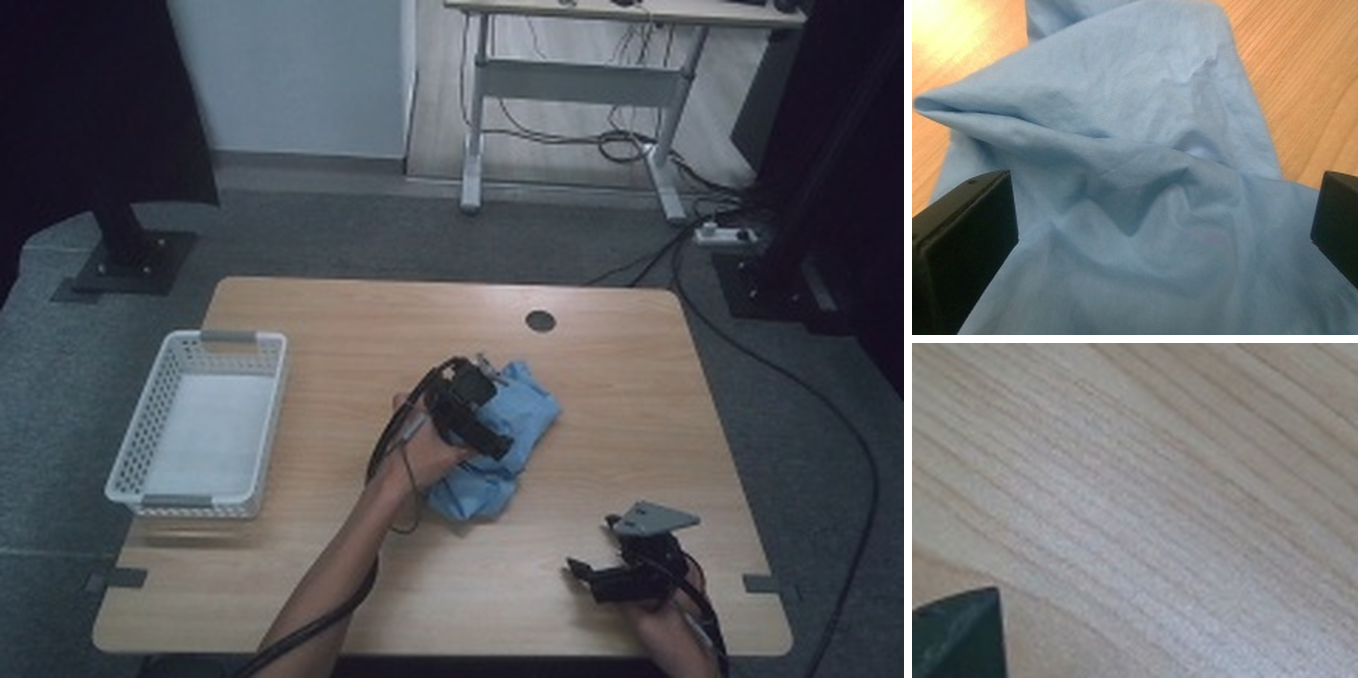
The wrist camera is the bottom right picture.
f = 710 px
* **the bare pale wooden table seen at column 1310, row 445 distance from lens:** 0.127m.
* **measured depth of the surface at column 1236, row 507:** 0.121m.
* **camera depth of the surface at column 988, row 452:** 0.133m.
